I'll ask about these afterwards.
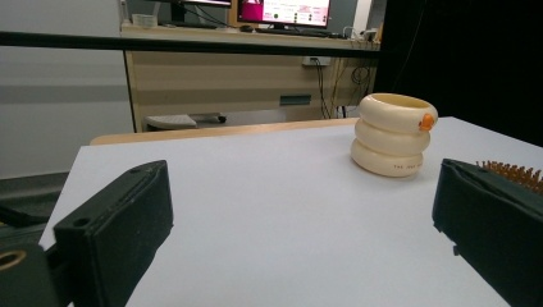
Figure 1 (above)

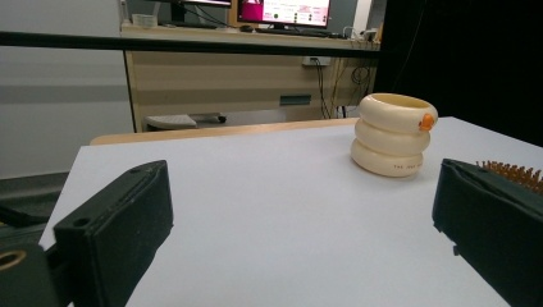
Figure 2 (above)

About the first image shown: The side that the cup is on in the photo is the right.
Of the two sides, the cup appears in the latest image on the right.
